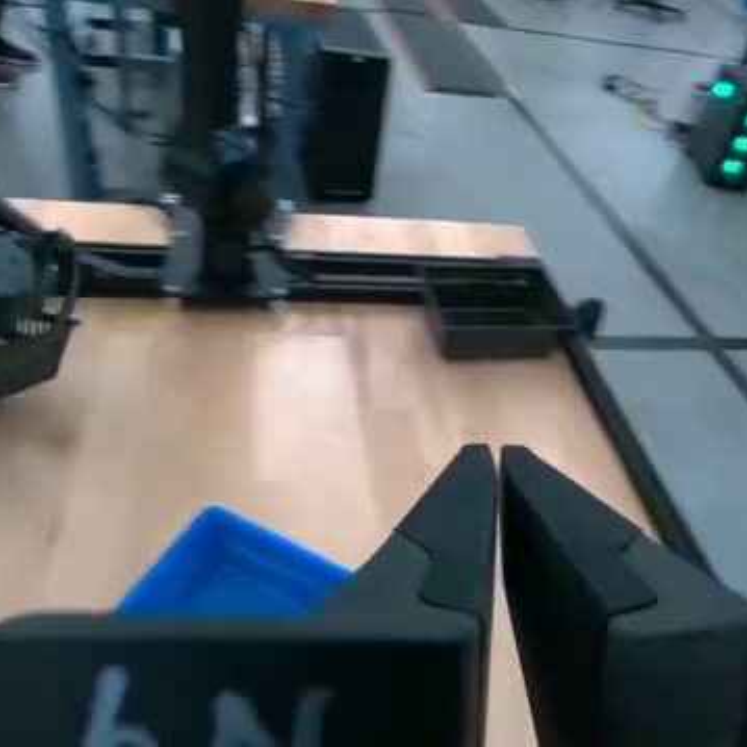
Q1. Before grasping the blue basket near (x=232, y=569), should you move the gripper right?
A1. Nope

Q2. Which vertical adjustment, up or down in the camera picture, aims the jaws straight at the blue basket near (x=232, y=569)?
A2. Down

Q3. From the fingertips, how far forward (along the gripper axis) is the blue basket near (x=232, y=569)? Give it in centimetres.
A3. 29.1 centimetres

